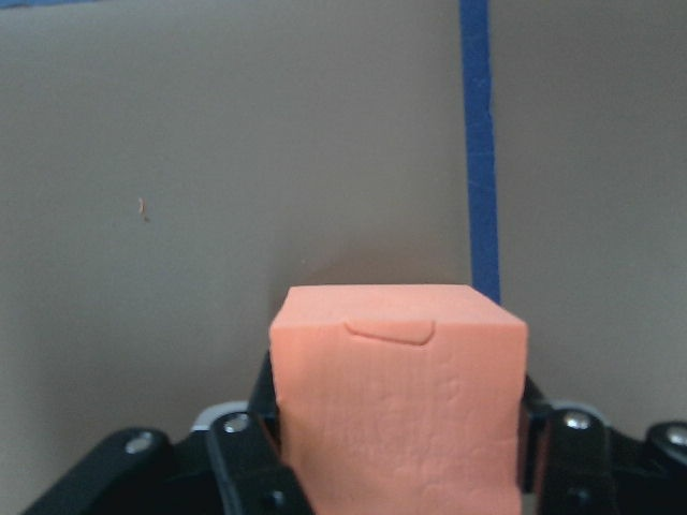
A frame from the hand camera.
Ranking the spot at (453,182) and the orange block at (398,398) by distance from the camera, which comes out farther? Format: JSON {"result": "spot at (453,182)"}
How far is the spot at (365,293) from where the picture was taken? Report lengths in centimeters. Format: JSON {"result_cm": 15.3}
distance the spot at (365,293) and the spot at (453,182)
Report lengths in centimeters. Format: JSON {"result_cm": 5.3}
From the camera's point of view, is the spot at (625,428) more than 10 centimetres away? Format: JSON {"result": true}
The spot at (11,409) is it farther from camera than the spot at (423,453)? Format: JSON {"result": true}
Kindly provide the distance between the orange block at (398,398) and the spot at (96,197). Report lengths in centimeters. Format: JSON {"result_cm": 12.0}
